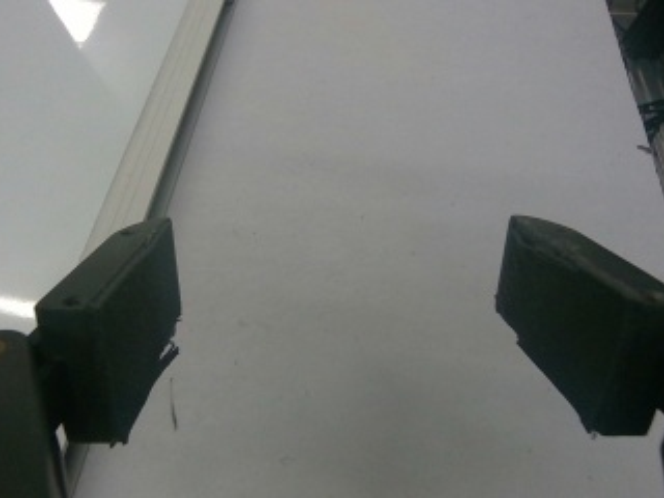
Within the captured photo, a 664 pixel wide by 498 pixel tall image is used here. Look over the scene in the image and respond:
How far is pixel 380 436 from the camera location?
0.13m

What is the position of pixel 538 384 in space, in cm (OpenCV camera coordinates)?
(6.1, 4.0, 13.7)

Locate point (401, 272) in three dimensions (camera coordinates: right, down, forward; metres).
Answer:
(0.023, 0.008, 0.153)

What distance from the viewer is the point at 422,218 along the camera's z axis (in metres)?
0.17

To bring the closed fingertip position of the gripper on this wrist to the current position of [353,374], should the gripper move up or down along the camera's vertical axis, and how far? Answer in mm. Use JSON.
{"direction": "down", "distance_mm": 31}

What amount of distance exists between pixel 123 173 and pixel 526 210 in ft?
0.48

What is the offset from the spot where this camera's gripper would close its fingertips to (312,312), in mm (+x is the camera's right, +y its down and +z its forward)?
(-9, 14, 32)

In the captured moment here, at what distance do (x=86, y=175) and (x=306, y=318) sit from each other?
103 millimetres

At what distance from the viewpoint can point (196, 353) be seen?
0.448 feet

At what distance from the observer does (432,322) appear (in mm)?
145

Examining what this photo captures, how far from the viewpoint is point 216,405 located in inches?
5.09

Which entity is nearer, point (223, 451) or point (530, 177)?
point (223, 451)

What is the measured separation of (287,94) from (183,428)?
13.7cm

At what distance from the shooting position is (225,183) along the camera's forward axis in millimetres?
169

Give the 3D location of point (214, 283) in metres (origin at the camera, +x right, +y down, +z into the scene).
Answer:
(-0.039, 0.011, 0.148)

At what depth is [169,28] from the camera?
8.36 inches

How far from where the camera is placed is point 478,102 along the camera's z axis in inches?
7.67

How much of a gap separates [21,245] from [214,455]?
0.331 ft

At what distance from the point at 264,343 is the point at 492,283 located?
0.255 ft

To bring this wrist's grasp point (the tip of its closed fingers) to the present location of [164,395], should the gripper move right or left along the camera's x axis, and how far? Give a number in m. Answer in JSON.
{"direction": "left", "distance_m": 0.051}

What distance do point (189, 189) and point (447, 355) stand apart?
0.11 metres

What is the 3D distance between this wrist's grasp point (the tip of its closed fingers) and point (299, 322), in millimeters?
37

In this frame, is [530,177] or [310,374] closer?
[310,374]

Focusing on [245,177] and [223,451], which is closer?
[223,451]

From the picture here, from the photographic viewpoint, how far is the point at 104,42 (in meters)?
0.21
